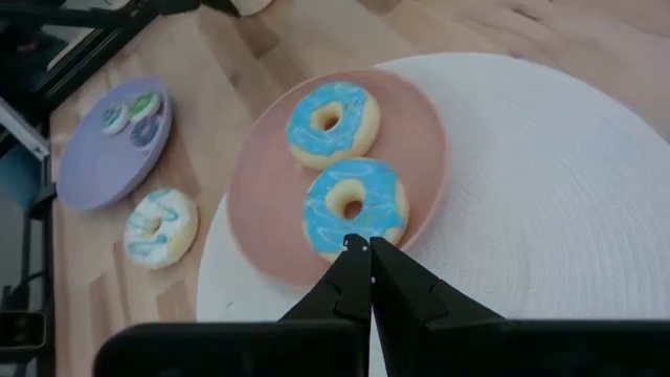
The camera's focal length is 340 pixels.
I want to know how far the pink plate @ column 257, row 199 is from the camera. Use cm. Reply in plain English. Roughly 31.3 cm.
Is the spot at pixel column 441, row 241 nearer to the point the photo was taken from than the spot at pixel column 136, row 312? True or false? true
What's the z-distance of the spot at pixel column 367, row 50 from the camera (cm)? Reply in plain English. It's about 34.7 cm away.
